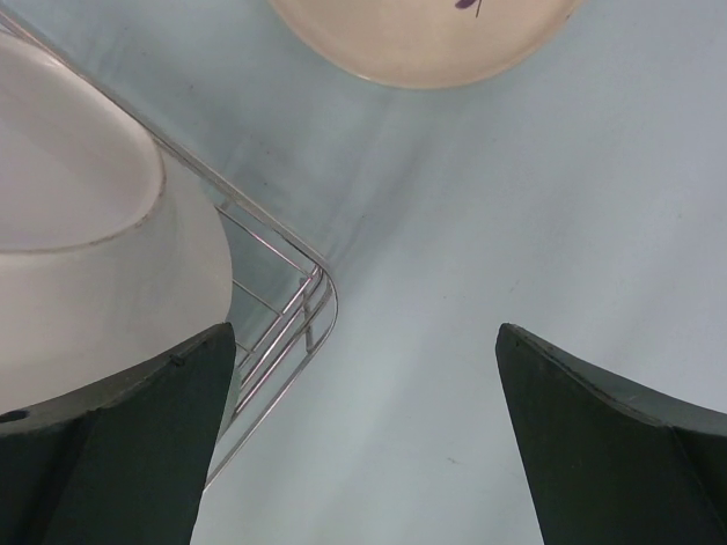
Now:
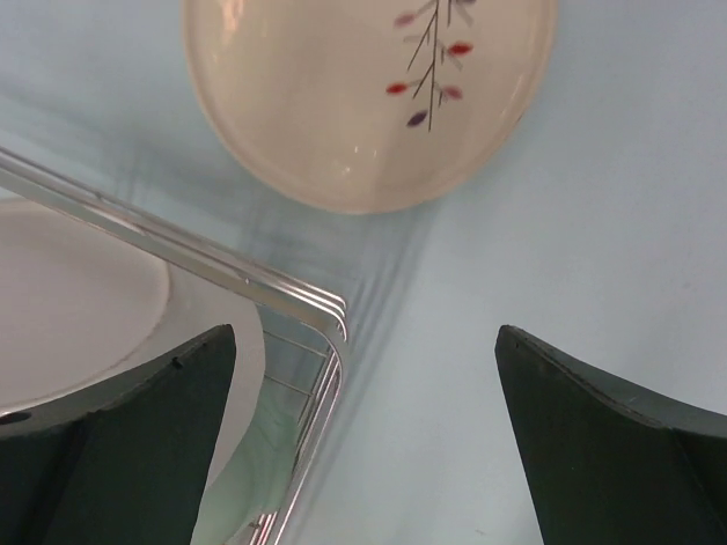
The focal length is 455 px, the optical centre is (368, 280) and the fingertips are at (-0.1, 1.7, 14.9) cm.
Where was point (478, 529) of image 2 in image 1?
[450, 457]
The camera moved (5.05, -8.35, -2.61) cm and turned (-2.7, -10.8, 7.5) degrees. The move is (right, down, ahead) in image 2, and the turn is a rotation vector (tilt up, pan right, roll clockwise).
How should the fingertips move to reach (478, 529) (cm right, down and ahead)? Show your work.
Same point in image 1: (450, 457)
Lens distortion: small
Without the rotation = (450, 457) rotated by (2.7, 10.8, -7.5) degrees = (563, 424)
Shift in y = 424 − 529 = -105 px
Pixels from centre = 424 − 280 = 144 px
Depth = (focal length × move down − pixels from centre × move ahead) ÷ shift = (455 × (-8.35) − 144 × (-2.61)) ÷ (-105) = (-3799.25 − (-375.84)) ÷ (-105) = -3423.41 ÷ (-105) = 32.6 cm
Right of the camera ≈ 8.0 cm
Down from the camera ≈ 18.1 cm
From the fingertips = (right, down, depth) − fingertips = (8.0, 18.1, 32.6) − (-0.1, 1.7, 14.9) = (8.1, 16.4, 17.7) cm
Would the fingertips close on that exact spot? no
